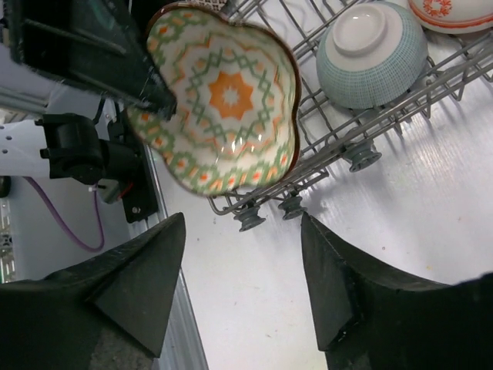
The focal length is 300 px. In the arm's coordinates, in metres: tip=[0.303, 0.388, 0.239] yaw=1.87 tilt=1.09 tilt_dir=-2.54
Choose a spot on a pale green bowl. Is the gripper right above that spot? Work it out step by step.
Pale green bowl: pixel (372, 46)
Going straight down, the gripper lands at: (349, 222)
Error right in the picture ≈ 0.045 m
Error up in the picture ≈ 0.160 m
Picture right, in the arm's axes = (cos(yaw), sin(yaw)) = (cos(1.87), sin(1.87)) = (-0.295, 0.956)
Picture up, in the arm's axes = (-sin(yaw), cos(yaw)) = (-0.956, -0.295)
Move = error right × picture right + error up × picture up = 0.045 × (-0.295, 0.956) + 0.160 × (-0.956, -0.295) = (-0.166, -0.004) m
New position = tip + move = (0.303, 0.388) + (-0.166, -0.004) = (0.137, 0.384) m
Distance to move = √((-0.166)² + (-0.004)²) = 0.166 m
Lined up (within 0.02 m)? 0.166 ≥ 0.02, so no
